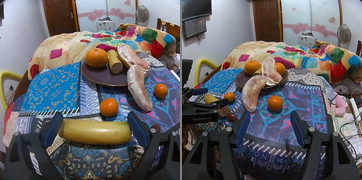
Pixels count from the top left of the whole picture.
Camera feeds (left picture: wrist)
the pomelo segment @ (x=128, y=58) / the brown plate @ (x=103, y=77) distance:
0.083 m
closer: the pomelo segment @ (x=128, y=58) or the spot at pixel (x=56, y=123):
the spot at pixel (x=56, y=123)
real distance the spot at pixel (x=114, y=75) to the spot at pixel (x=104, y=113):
0.117 m
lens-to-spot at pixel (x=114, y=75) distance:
0.216 m
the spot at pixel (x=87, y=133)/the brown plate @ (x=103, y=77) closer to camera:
the spot at pixel (x=87, y=133)
